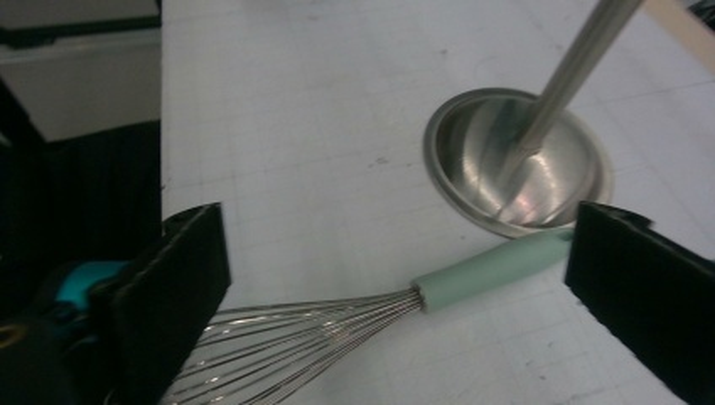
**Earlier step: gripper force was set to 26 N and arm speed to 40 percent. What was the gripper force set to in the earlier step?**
26 N

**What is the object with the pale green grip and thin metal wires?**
It is a whisk.

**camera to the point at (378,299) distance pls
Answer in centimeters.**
about 22.5 cm

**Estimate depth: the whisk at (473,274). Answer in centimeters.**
about 22.4 cm

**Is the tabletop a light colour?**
Yes, it is whitish.

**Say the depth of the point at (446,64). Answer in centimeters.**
about 33.7 cm

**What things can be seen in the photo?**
A whisk, a metal ladle-like utensil with a round bowl, a white table and the gripper's dark fingers are in view.

